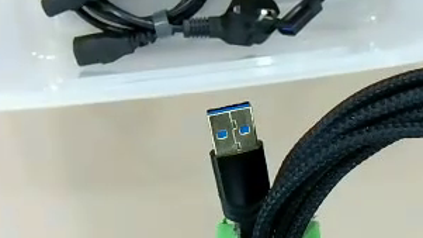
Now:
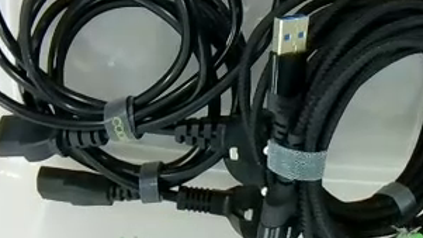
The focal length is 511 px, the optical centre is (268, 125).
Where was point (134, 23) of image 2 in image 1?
out of view
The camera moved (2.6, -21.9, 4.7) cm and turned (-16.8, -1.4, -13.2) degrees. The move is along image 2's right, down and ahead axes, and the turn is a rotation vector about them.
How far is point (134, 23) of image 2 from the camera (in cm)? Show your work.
Same point in image 1: out of view, so can't triangulate
Estimated depth ≈ 25.0 cm
